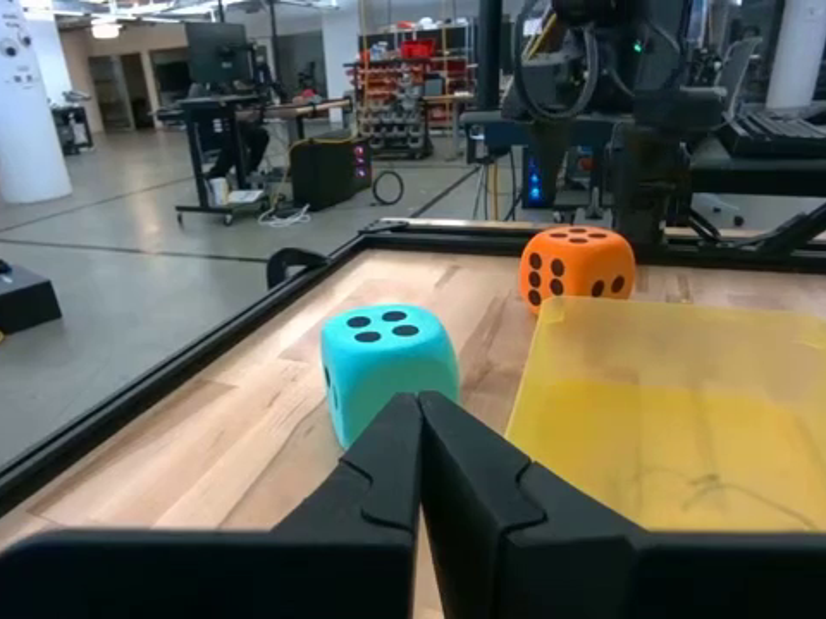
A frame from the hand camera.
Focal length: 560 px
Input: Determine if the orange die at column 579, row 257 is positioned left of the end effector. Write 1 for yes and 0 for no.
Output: 0
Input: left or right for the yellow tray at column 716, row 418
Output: right
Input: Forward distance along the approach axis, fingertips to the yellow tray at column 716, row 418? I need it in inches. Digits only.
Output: 9.5
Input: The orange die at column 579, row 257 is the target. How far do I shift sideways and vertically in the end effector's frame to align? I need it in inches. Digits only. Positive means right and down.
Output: 7.1, 2.7
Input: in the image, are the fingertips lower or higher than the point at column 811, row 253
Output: lower
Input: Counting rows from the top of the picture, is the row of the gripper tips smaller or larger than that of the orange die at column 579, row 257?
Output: larger
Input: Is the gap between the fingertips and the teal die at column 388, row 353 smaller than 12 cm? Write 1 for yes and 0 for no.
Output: 0
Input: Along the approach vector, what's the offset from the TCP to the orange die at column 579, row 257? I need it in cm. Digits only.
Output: 39.7
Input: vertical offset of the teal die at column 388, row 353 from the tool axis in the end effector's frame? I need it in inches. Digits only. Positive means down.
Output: 3.3
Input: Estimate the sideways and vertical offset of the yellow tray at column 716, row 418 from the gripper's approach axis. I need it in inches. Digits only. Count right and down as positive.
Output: 9.1, 5.7
